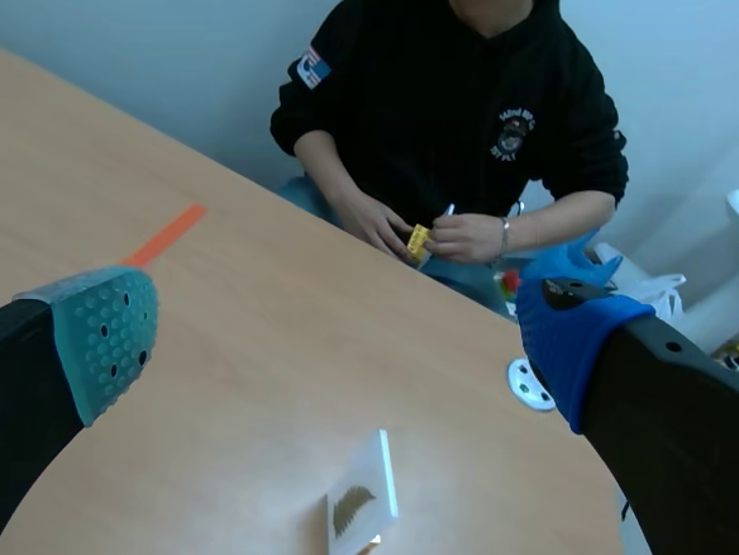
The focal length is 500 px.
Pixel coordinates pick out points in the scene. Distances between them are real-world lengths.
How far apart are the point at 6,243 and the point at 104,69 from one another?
2.408 feet

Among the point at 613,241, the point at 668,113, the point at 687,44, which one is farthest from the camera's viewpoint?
the point at 613,241

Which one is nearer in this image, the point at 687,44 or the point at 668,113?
the point at 687,44

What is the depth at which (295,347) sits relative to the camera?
52.5cm

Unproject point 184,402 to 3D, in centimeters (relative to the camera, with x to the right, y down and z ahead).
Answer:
(-16.2, 10.9, 43.7)

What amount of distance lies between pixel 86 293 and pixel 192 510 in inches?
13.53

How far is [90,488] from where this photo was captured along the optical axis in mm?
365

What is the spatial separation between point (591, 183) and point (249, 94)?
2.388 feet

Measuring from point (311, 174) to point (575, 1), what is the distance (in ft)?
3.701

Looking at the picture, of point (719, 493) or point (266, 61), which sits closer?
point (719, 493)

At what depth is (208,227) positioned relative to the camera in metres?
0.594

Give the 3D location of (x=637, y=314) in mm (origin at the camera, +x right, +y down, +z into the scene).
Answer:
(49, 7, 89)

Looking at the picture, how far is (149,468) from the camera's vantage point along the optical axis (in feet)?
1.279

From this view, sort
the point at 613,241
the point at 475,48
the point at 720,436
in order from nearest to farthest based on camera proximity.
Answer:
the point at 720,436 < the point at 475,48 < the point at 613,241

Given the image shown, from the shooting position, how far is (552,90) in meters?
0.799

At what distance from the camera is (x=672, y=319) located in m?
1.721

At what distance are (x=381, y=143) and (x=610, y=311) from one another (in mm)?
842

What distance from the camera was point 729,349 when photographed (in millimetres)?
2108

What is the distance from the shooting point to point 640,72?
166.2 cm

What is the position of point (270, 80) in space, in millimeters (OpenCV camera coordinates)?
(-212, -420, 1060)

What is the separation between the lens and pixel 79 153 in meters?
0.591

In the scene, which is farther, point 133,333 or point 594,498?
point 594,498

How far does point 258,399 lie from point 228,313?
0.103 meters
